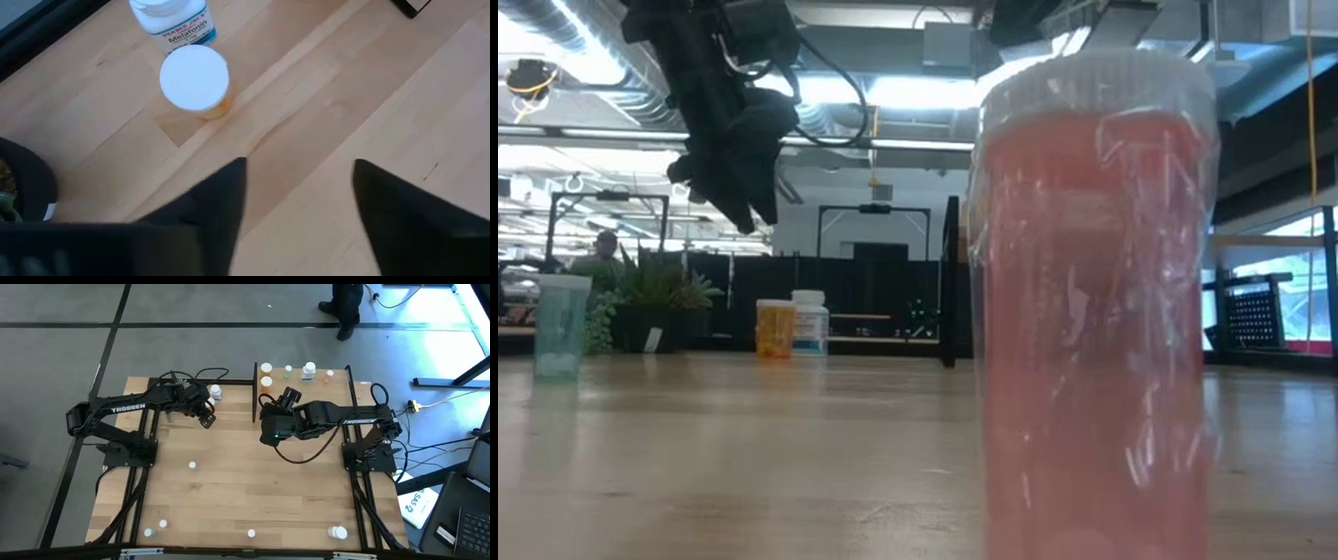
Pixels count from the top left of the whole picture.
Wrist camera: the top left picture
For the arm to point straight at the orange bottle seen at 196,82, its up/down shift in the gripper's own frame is 2 centimeters up.
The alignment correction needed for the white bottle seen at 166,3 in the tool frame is 8 centimeters to the left and 7 centimeters up.
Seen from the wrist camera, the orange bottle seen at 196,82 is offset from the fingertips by 6 centimeters to the left.
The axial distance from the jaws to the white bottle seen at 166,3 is 9 centimeters.
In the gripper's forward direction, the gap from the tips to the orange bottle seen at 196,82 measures 8 centimeters.
